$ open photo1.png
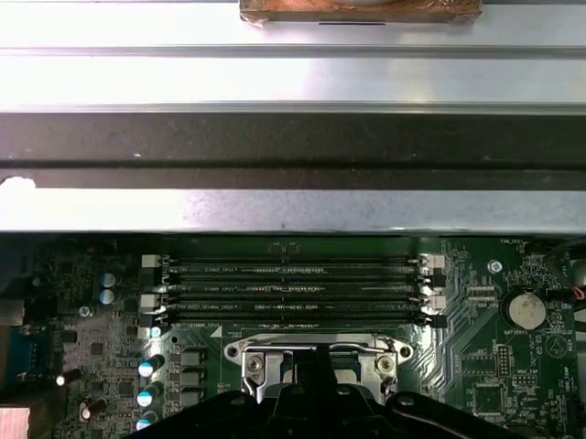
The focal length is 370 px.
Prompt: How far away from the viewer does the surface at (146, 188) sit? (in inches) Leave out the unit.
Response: 2.2

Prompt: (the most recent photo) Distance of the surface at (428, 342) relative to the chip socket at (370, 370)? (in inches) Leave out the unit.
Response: 1.4

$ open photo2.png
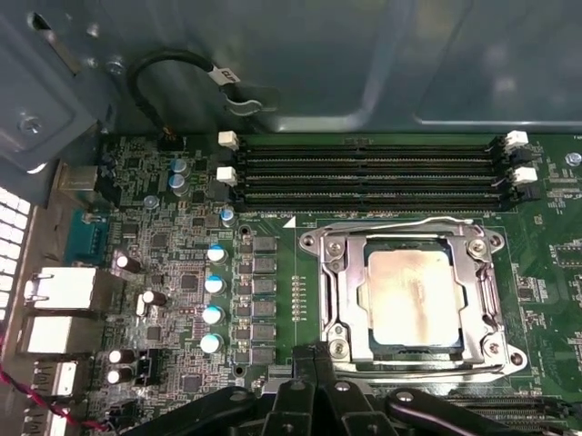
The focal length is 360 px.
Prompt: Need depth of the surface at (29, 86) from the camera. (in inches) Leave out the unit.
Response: 4.7

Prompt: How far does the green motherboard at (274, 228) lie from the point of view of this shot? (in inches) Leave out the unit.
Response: 7.2

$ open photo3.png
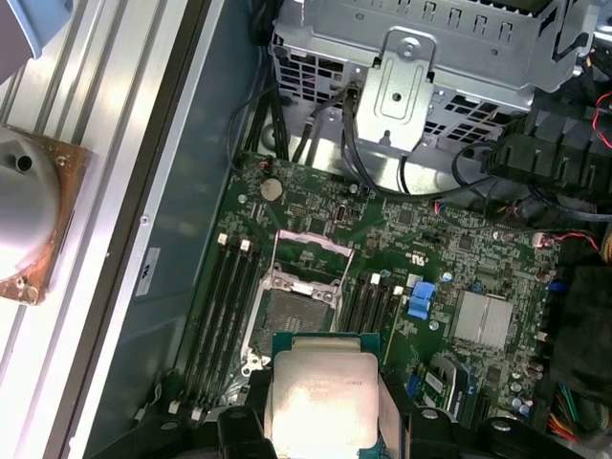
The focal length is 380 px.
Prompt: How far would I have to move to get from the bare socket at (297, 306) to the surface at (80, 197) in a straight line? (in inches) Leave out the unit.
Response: 9.3

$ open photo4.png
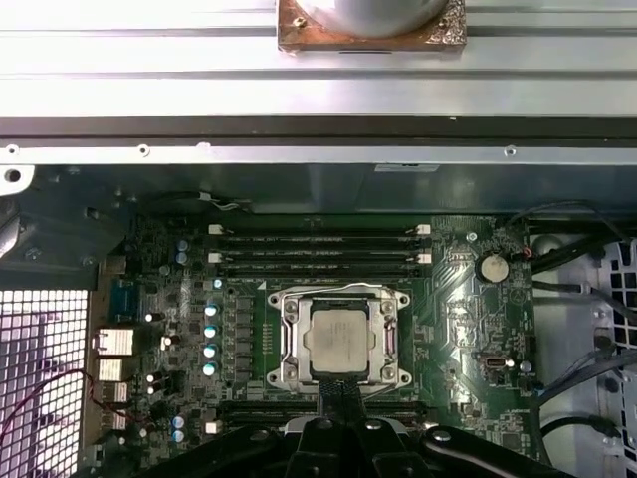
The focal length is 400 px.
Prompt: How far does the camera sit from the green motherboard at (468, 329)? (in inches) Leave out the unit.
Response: 11.2

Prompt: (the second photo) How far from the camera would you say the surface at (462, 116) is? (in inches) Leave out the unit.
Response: 7.5

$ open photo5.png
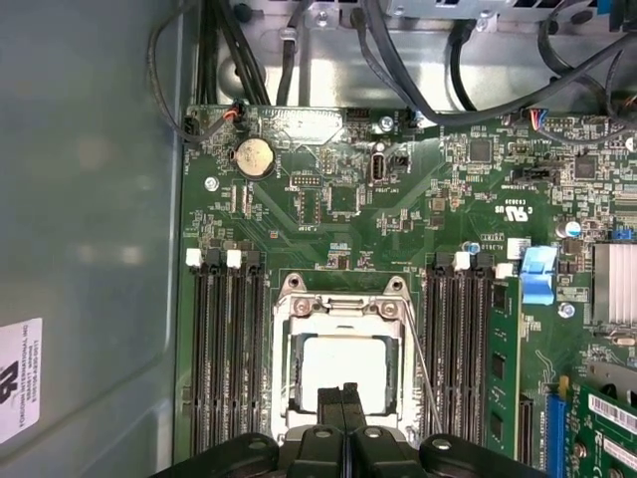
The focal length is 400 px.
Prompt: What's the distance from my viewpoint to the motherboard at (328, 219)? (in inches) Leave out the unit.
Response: 8.5

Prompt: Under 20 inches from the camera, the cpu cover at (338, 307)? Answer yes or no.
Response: yes

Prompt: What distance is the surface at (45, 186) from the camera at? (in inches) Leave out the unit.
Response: 4.4

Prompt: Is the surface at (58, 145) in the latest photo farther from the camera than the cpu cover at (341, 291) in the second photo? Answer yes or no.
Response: no

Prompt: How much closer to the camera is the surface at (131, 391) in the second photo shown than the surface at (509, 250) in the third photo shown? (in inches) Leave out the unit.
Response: 7.1

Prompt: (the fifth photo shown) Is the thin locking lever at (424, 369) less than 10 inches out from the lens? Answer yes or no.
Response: yes

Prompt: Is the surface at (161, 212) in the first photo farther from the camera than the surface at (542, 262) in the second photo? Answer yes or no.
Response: no

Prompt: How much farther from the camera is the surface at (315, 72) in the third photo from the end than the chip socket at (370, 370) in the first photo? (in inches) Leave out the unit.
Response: 4.4

